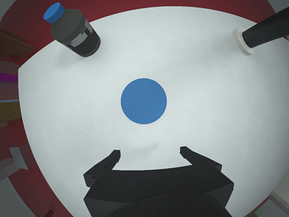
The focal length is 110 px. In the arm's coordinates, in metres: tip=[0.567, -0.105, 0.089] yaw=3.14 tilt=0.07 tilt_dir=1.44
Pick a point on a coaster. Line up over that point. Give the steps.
Coaster: pixel (143, 101)
Where the gripper would land: (148, 137)
Gap right in the picture ≈ -0.007 m
Gap up in the picture ≈ 0.075 m
Picture right, in the arm's axes = (cos(yaw), sin(yaw)) = (cos(3.14), sin(3.14)) = (-1.000, 0.002)
Picture up, in the arm's axes = (-sin(yaw), cos(yaw)) = (-0.002, -1.000)
Move = gap right × picture right + gap up × picture up = -0.007 × (-1.000, 0.002) + 0.075 × (-0.002, -1.000) = (0.007, -0.075) m
Target = tip + move = (0.567, -0.105) + (0.007, -0.075) = (0.574, -0.180) m
Length of the move = √(0.007² + (-0.075)²) = 0.075 m
Lined up before the move (within 0.02 m)? 0.075 ≥ 0.02, so no
